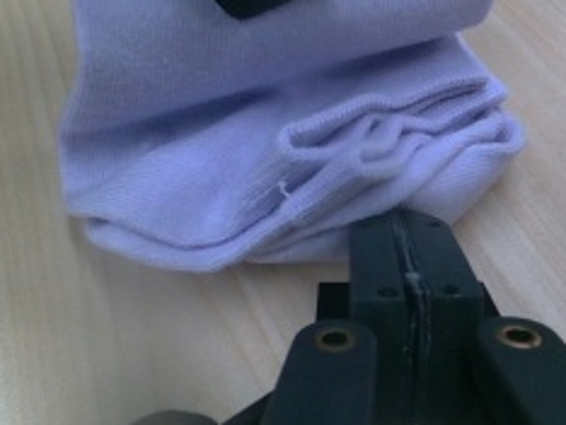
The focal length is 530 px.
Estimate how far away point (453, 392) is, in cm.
7.1
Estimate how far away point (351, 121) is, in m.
0.104
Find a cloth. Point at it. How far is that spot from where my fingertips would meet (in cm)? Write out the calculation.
Where the fingertips would meet: pixel (389, 254), depth ≈ 11.2 cm
Cloth: pixel (267, 126), depth ≈ 11.0 cm
Ahead = object depth - fingertip depth = 11.0 - 11.2 = -0.2 cm
Right of the fingertips ≈ -2.6 cm
Down from the fingertips ≈ -2.7 cm
Distance = √(ahead² + right² + down²) = √((-0.2)² + (-2.6)² + (-2.7)²) = 3.8 cm
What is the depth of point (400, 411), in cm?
7.1
